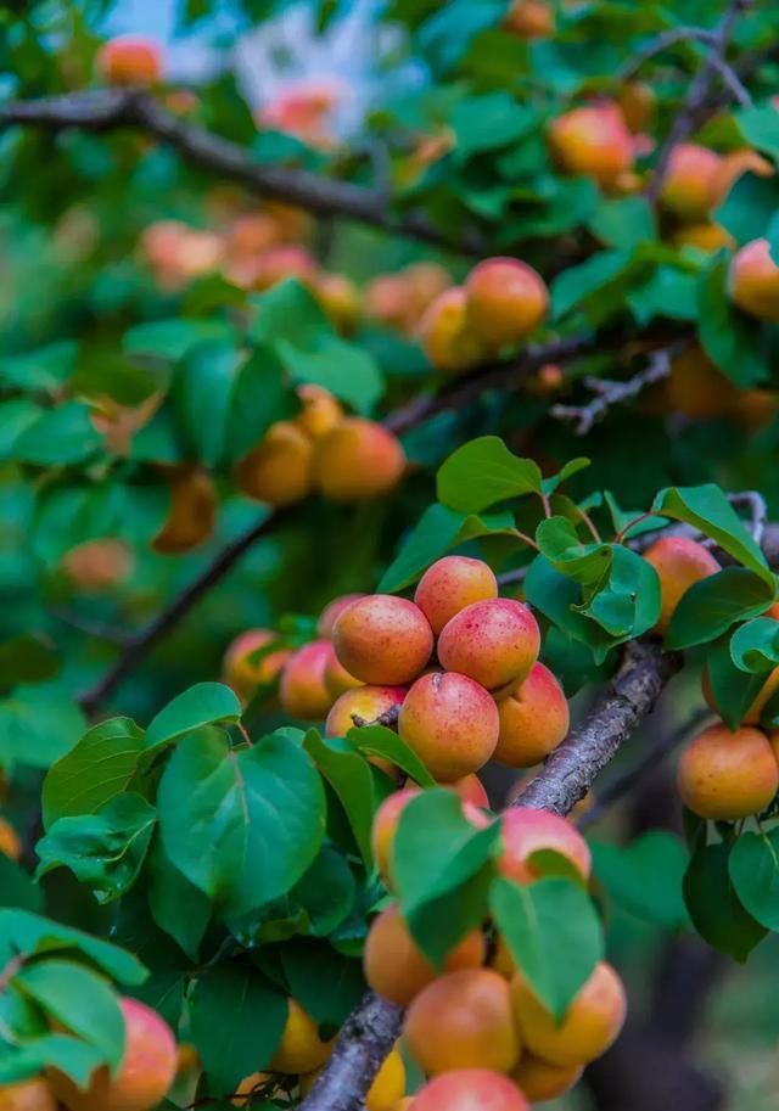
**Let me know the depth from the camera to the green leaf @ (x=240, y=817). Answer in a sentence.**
The camera is 739 mm from the green leaf @ (x=240, y=817).

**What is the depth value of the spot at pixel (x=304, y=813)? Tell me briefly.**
About 736 mm from the camera.

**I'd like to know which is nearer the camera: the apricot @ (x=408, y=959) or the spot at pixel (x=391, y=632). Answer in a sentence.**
The apricot @ (x=408, y=959) is closest.

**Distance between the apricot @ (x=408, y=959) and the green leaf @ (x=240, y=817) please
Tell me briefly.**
About 101 mm.

